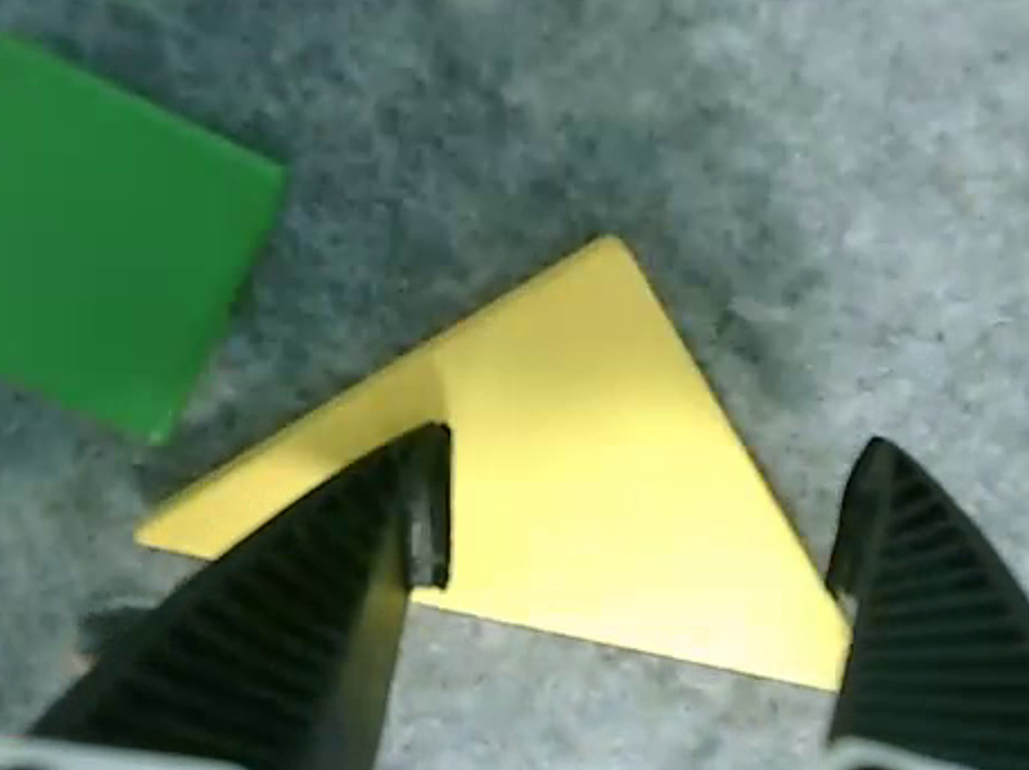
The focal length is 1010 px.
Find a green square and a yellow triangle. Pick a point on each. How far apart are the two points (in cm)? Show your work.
Green square: at (79, 266), depth ≈ 11.5 cm
Yellow triangle: at (539, 469), depth ≈ 12.3 cm
Difference across the image ≈ 5.8 cm
Depth difference = 12.3 − 11.5 = 0.8 cm
Distance = √(difference across the image² + depth difference²) = √(5.8² + 0.8²) = 5.9 cm
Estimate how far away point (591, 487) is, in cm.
12.4
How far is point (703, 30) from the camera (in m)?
0.126
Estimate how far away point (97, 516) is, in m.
0.129
